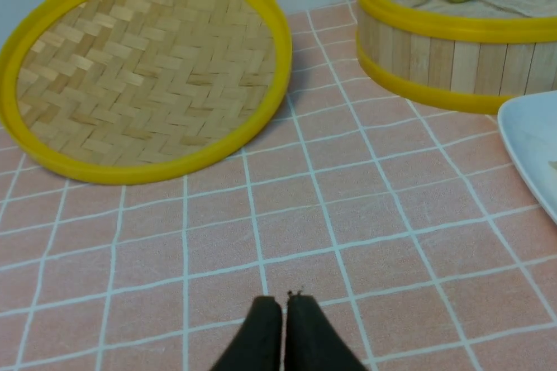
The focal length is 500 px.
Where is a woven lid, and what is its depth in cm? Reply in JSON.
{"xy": [144, 79], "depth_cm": 47.2}
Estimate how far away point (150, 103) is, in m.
0.453
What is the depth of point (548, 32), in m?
0.344
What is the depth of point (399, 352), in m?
0.257
